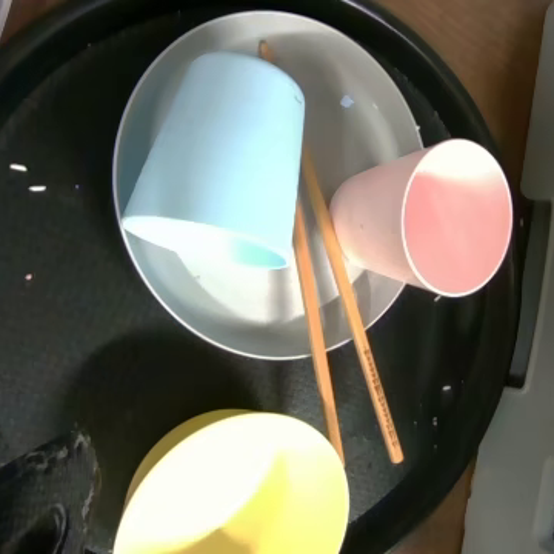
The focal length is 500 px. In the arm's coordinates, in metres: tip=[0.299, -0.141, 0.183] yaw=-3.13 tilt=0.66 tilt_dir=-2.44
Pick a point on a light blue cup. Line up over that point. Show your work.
Light blue cup: at (220, 160)
Going straight down, the gripper lands at: (150, 323)
Offset right in the picture ~ 0.016 m
Offset up in the picture ~ 0.075 m
Picture right, in the arm's axes = (cos(yaw), sin(yaw)) = (cos(-3.13), sin(-3.13)) = (-1.000, -0.012)
Picture up, in the arm's axes = (-sin(yaw), cos(yaw)) = (0.012, -1.000)
Move = offset right * picture right + offset up * picture up = 0.016 * (-1.000, -0.012) + 0.075 * (0.012, -1.000) = (-0.015, -0.075) m
New position = tip + move = (0.299, -0.141) + (-0.015, -0.075) = (0.284, -0.216) m
Length of the move = sqrt((-0.015)**2 + (-0.075)**2) = 0.076 m
Lined up to begin with (within 0.02 m)? 0.076 >= 0.02, so no
